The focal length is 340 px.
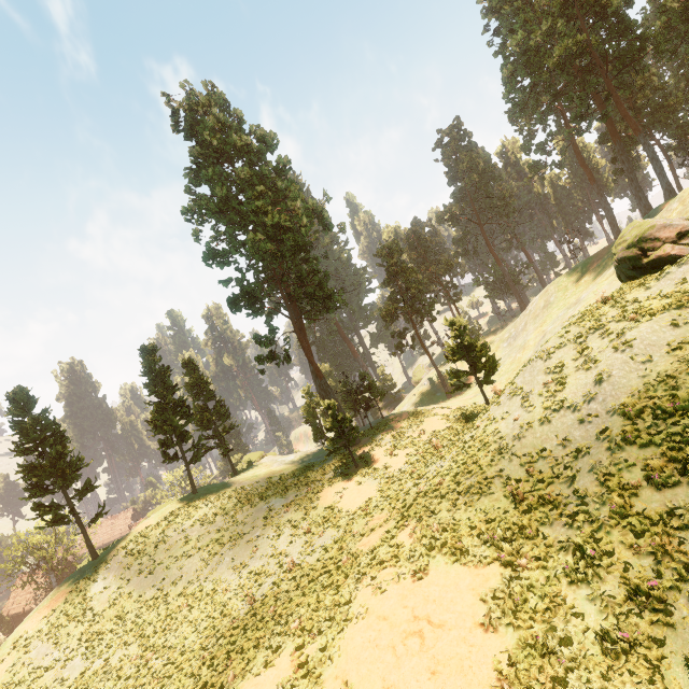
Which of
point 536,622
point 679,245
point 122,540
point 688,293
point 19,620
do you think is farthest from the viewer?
point 19,620

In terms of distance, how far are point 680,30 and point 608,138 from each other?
14.1 metres

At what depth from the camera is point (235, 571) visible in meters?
23.0

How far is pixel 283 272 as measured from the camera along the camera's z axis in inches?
1471

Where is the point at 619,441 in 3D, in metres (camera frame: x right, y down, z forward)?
(8.62, 3.05, 10.80)

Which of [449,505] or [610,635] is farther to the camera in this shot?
[449,505]

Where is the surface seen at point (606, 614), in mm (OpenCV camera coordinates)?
(6031, 6204, 7926)

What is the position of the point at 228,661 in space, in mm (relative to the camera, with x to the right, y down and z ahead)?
(-4795, 13136, 14273)

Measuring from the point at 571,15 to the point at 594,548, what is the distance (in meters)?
56.2

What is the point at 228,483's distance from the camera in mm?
37344

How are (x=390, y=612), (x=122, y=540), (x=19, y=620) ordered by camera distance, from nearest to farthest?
(x=390, y=612)
(x=122, y=540)
(x=19, y=620)

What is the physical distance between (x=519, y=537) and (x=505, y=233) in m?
66.9

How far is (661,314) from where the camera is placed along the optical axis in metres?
13.2

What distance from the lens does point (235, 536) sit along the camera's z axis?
2692 centimetres

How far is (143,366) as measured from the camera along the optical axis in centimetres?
3612

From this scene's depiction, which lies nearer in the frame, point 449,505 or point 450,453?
point 449,505

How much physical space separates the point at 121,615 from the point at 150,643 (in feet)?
17.2

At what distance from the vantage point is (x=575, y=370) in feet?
50.2

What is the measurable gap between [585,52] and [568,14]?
300 inches

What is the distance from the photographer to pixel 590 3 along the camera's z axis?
124 ft

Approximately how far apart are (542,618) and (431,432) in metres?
20.4

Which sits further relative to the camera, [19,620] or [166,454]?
[19,620]

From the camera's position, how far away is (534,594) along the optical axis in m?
9.45
